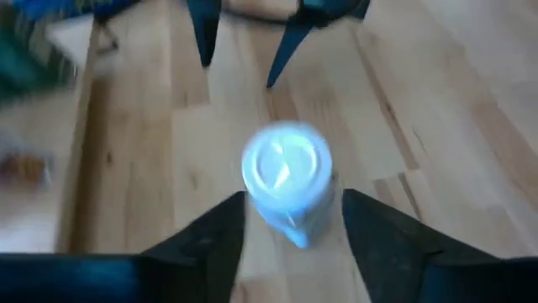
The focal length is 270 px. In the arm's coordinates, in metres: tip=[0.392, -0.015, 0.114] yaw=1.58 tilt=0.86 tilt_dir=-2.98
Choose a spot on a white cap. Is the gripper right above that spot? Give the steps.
White cap: pixel (287, 155)
Where the gripper would land: (296, 203)
Gap right in the image ≈ -0.003 m
Gap up in the image ≈ 0.020 m
Image right, in the arm's axes = (cos(yaw), sin(yaw)) = (cos(1.58), sin(1.58)) = (-0.009, 1.000)
Image up, in the arm's axes = (-sin(yaw), cos(yaw)) = (-1.000, -0.009)
Move = gap right × image right + gap up × image up = -0.003 × (-0.009, 1.000) + 0.020 × (-1.000, -0.009) = (-0.020, -0.003) m
Goal = tip + move = (0.392, -0.015) + (-0.020, -0.003) = (0.372, -0.018) m
Distance to move = √((-0.020)² + (-0.003)²) = 0.02022 m
Lined up (within 0.02 m)? 0.02022 ≥ 0.02, so no
